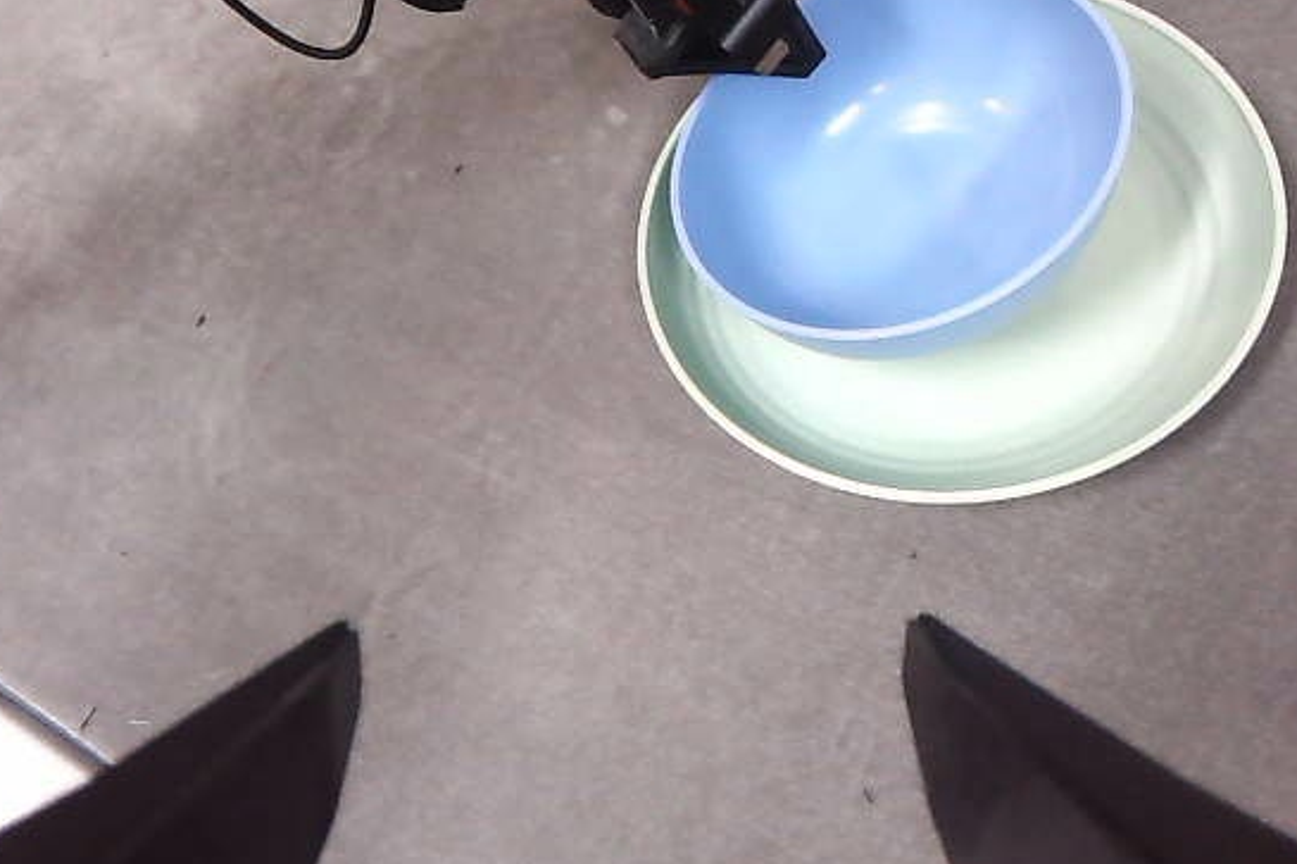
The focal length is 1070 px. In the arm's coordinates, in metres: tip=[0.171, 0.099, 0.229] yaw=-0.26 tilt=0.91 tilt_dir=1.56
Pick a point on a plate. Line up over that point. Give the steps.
Plate: at (1136, 339)
Spot straight below the gripper: (849, 855)
Error right in the picture ≈ 0.100 m
Error up in the picture ≈ 0.145 m
Picture right, in the arm's axes = (cos(yaw), sin(yaw)) = (cos(-0.26), sin(-0.26)) = (0.966, -0.257)
Picture up, in the arm's axes = (-sin(yaw), cos(yaw)) = (0.257, 0.966)
Move = error right · picture right + error up · picture up = 0.100 · (0.966, -0.257) + 0.145 · (0.257, 0.966) = (0.134, 0.114) m
Target = tip + move = (0.171, 0.099) + (0.134, 0.114) = (0.305, 0.213) m
Distance to move = √(0.134² + 0.114²) = 0.176 m
Already lined up (within 0.02 m)? 0.176 ≥ 0.02, so no
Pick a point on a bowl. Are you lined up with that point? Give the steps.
Bowl: at (898, 151)
Spot straight below the gripper: (849, 855)
Error right in the picture ≈ 0.039 m
Error up in the picture ≈ 0.227 m
Picture right, in the arm's axes = (cos(yaw), sin(yaw)) = (cos(-0.26), sin(-0.26)) = (0.966, -0.257)
Picture up, in the arm's axes = (-sin(yaw), cos(yaw)) = (0.257, 0.966)
Move = error right · picture right + error up · picture up = 0.039 · (0.966, -0.257) + 0.227 · (0.257, 0.966) = (0.096, 0.209) m
Target = tip + move = (0.171, 0.099) + (0.096, 0.209) = (0.267, 0.308) m
Distance to move = √(0.096² + 0.209²) = 0.230 m
Lined up (within 0.02 m)? 0.230 ≥ 0.02, so no
